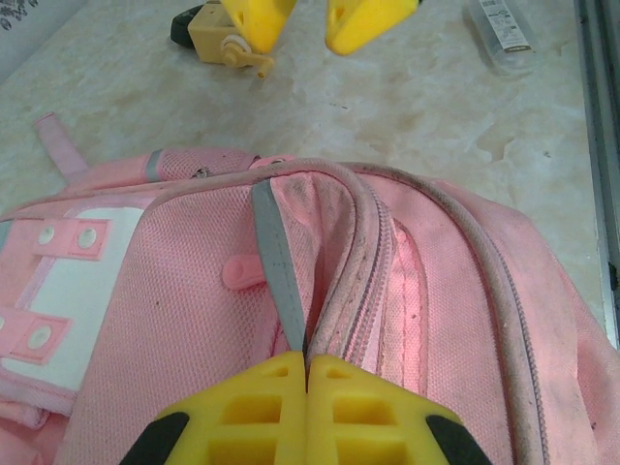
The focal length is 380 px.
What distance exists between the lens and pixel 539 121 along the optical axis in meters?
0.339

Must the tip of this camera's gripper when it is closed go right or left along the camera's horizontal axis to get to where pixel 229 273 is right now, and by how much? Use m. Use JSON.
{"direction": "left", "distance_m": 0.029}

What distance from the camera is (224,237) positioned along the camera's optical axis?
0.149 metres

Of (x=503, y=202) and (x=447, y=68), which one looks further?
(x=447, y=68)

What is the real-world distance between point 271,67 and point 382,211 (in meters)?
0.382

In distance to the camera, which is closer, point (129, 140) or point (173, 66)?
point (129, 140)

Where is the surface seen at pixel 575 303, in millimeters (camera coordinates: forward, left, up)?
(142, -103, -26)

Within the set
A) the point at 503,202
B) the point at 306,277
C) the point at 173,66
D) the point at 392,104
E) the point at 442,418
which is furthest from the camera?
the point at 173,66

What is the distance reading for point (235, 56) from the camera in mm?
425

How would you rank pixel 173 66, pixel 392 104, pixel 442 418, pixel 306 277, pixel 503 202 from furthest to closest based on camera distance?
pixel 173 66, pixel 392 104, pixel 503 202, pixel 306 277, pixel 442 418

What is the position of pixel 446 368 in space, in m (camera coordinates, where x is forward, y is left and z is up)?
(0.109, -0.041, -0.038)

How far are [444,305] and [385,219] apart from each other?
33 millimetres

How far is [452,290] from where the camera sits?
12.1cm

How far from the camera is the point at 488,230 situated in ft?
0.448

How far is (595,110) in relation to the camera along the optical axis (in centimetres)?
33.7

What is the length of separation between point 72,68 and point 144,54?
0.107 m

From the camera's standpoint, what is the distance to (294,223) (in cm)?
12.6

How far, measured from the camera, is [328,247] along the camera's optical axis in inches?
4.62

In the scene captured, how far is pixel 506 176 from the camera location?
1.022ft

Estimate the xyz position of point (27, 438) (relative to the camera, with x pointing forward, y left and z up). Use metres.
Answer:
(0.176, 0.129, -0.094)

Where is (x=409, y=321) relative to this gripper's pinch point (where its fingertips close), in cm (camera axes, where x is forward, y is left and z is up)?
(2.2, -3.1, 0.8)

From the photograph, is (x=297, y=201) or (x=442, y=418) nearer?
(x=442, y=418)

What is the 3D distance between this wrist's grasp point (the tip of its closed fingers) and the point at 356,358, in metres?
0.013

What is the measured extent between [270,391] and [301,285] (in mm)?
43

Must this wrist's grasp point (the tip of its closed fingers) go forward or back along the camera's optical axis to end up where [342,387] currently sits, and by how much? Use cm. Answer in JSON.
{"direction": "back", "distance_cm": 2.0}

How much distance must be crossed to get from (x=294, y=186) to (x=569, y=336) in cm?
10.8

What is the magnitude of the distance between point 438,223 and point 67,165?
0.411 m
